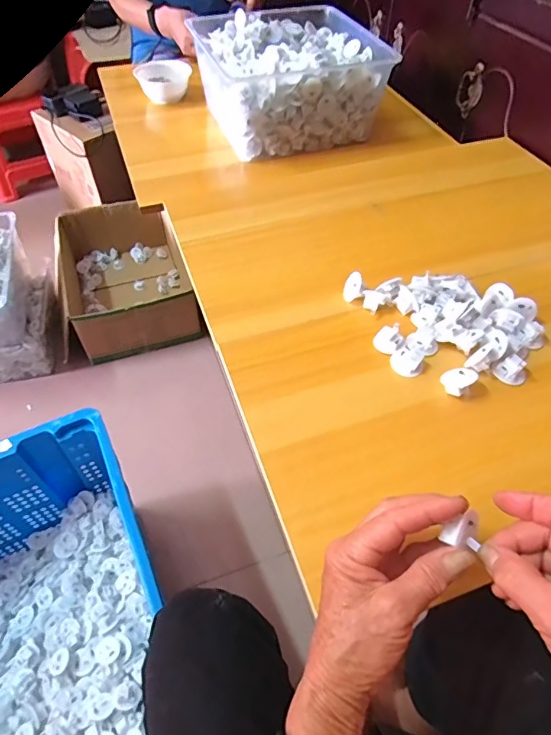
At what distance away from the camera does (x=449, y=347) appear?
49.3cm

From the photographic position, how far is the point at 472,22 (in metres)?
0.850

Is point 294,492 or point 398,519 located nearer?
point 398,519

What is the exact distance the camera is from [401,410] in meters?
0.450

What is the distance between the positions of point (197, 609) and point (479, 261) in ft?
1.721

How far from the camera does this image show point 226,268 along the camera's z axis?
1.897 ft

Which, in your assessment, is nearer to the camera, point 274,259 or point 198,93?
point 274,259

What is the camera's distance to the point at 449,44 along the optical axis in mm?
965

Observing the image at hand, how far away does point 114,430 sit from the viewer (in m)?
1.059

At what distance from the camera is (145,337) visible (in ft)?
3.733

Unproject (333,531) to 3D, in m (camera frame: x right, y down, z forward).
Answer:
(0.047, 0.133, 0.379)

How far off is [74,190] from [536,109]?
1281 mm

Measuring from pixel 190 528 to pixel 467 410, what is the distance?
0.639m

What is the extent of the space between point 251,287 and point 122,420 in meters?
0.646

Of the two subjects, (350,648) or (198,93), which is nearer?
(350,648)

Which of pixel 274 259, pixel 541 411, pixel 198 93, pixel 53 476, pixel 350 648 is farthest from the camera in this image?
pixel 198 93

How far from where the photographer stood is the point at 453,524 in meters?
0.316

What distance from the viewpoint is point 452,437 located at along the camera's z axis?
1.419ft

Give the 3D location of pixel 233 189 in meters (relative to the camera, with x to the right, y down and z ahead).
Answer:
(-0.069, -0.288, 0.757)

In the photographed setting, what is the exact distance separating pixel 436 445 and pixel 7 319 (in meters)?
0.881

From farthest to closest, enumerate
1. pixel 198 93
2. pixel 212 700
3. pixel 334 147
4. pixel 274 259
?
pixel 198 93
pixel 334 147
pixel 274 259
pixel 212 700

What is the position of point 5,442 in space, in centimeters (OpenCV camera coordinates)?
(-39.6, 11.0, 68.5)

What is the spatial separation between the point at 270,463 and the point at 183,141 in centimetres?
78.0
